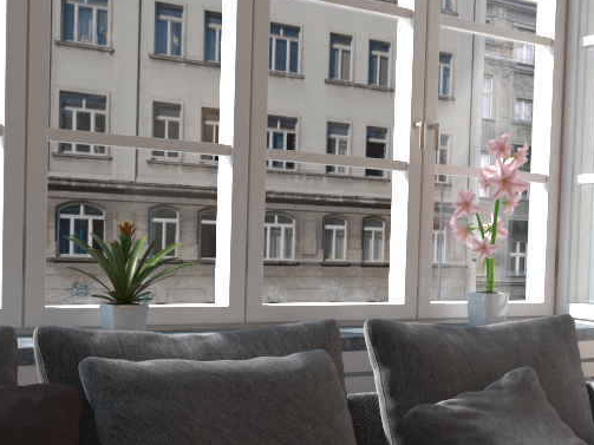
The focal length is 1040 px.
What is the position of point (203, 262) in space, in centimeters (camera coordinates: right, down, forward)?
(-457, 202, 5264)

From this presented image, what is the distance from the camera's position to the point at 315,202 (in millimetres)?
52638

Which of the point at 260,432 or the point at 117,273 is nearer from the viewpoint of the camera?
the point at 260,432

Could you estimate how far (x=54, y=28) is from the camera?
5284 centimetres

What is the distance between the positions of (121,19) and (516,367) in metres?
51.8

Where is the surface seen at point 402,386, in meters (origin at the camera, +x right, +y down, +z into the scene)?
(0.29, 0.45, 2.85)

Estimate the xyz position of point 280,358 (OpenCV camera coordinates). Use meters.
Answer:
(-0.04, 0.34, 2.61)

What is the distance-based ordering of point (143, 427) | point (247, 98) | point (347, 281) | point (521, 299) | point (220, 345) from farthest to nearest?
1. point (521, 299)
2. point (347, 281)
3. point (247, 98)
4. point (220, 345)
5. point (143, 427)

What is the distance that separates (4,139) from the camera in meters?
2.96

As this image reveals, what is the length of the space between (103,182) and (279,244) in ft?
29.8

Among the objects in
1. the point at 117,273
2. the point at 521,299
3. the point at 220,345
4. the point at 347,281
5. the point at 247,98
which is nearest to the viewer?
the point at 220,345

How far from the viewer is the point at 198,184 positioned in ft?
174

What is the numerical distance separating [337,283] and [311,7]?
1379cm

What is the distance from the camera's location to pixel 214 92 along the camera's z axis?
53.1m

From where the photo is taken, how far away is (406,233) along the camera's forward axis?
367 centimetres

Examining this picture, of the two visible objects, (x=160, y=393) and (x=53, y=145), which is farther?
(x=53, y=145)

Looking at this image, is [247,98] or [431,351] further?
[247,98]

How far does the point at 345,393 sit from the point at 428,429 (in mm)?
244

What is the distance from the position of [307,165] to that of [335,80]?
447cm

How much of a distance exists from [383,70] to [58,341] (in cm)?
5115

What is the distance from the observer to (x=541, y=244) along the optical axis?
16962mm

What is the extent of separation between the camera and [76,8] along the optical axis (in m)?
52.9

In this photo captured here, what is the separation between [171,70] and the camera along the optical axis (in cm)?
5308
